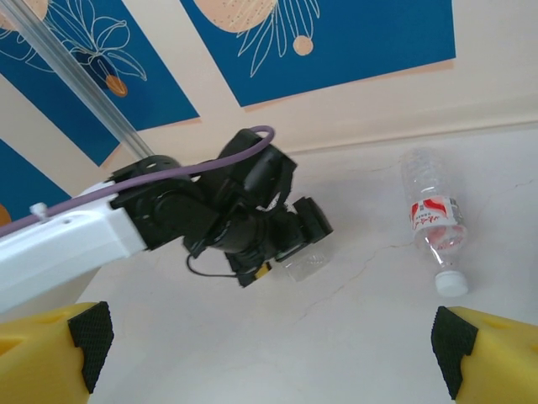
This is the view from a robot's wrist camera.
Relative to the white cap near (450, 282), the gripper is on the left.
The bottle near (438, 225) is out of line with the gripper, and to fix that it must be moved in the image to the left.
